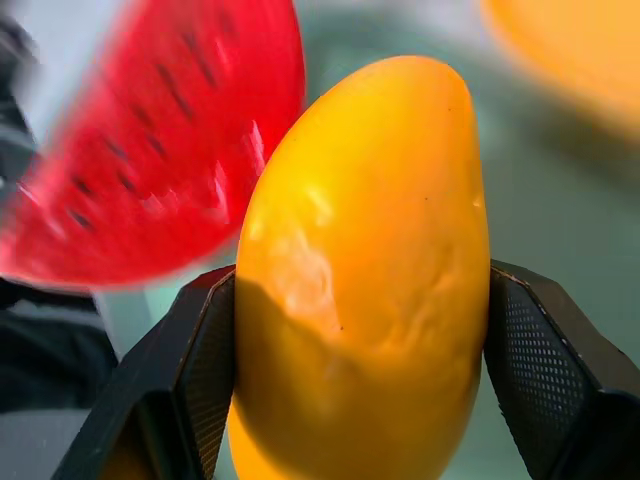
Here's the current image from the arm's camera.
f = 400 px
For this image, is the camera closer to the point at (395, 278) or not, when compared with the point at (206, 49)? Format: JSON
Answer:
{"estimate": true}
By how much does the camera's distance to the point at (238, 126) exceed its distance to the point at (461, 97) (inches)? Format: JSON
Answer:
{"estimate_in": 3.1}
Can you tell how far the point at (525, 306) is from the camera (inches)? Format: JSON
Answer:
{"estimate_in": 2.7}
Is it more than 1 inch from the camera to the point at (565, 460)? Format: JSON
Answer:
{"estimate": true}
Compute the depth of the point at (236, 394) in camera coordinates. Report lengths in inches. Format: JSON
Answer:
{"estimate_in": 3.2}
